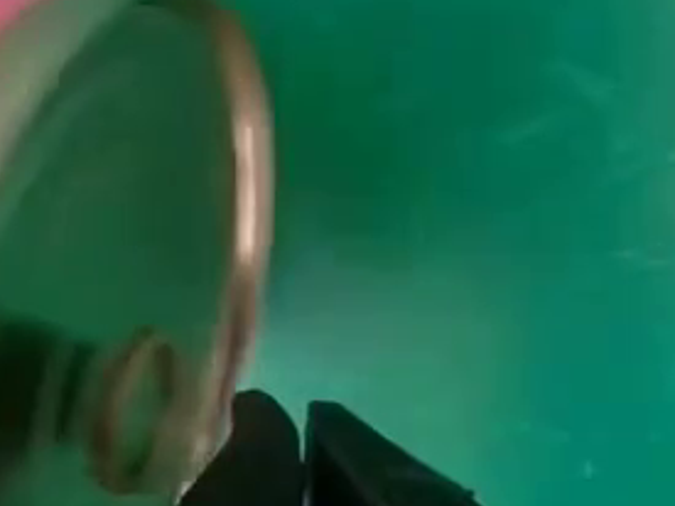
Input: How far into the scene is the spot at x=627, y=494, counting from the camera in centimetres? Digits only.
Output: 13.3
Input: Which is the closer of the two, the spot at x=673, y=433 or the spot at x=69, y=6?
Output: spot at x=69, y=6
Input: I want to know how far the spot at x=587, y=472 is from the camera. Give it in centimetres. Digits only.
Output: 13.2
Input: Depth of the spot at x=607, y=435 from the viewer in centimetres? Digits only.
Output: 12.7
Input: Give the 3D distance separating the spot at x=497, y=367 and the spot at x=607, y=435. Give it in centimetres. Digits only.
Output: 2.1
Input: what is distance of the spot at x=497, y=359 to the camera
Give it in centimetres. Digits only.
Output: 12.3
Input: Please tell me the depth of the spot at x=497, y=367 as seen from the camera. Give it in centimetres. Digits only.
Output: 12.4
